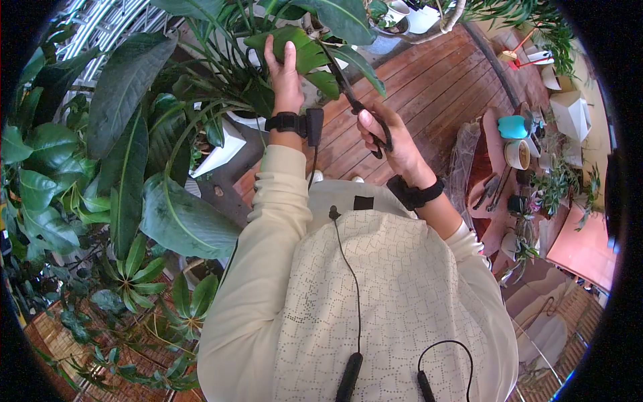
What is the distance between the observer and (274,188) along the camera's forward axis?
1.017 feet

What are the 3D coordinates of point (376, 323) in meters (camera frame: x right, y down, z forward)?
(0.069, 0.123, 0.172)

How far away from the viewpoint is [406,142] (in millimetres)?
255

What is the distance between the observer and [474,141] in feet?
3.281

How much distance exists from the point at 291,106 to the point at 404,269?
1.033 ft

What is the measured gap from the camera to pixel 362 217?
297 mm

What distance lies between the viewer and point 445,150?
1244mm

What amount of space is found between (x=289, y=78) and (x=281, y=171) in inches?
6.36

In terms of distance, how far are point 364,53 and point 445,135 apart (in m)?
0.845

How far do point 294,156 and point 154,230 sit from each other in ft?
0.985

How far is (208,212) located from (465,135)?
156.6cm

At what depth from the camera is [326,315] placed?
0.173 metres

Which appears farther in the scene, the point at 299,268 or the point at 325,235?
the point at 325,235

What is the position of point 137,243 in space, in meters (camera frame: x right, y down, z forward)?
(-0.577, 0.141, 0.503)

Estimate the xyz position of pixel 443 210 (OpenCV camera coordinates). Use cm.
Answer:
(21.6, 1.5, 27.6)

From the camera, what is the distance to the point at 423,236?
29.4cm

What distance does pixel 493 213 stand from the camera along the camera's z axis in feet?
2.841

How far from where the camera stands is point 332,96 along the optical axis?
297 mm

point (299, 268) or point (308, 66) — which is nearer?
point (299, 268)

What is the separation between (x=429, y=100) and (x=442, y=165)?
493 millimetres
